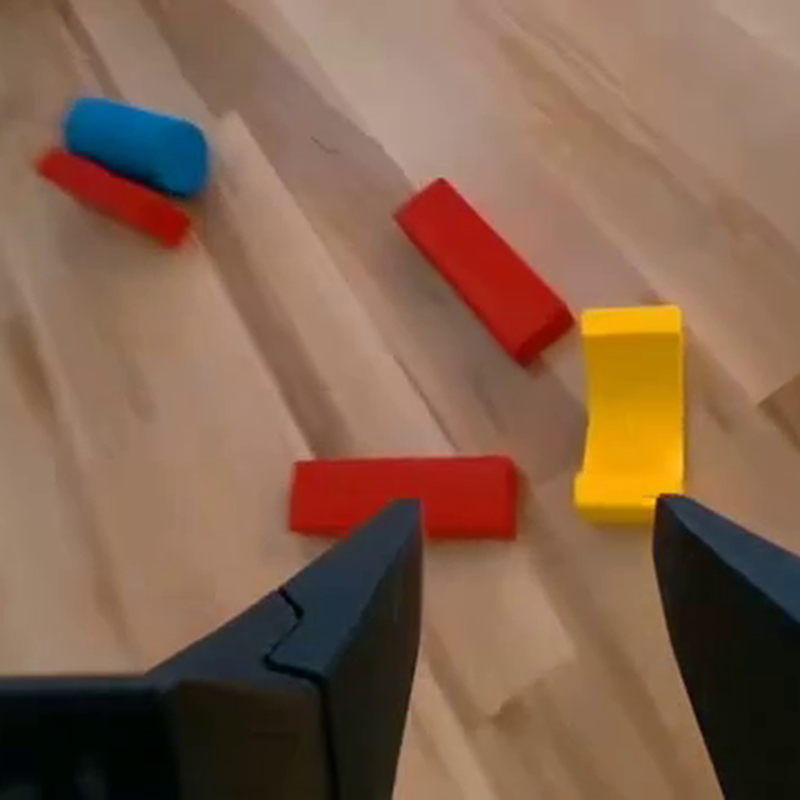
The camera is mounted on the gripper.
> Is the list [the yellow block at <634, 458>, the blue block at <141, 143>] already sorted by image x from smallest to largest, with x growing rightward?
no
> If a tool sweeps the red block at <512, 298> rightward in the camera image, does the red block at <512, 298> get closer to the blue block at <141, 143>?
no
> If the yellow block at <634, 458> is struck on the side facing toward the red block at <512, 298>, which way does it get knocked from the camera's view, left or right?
right
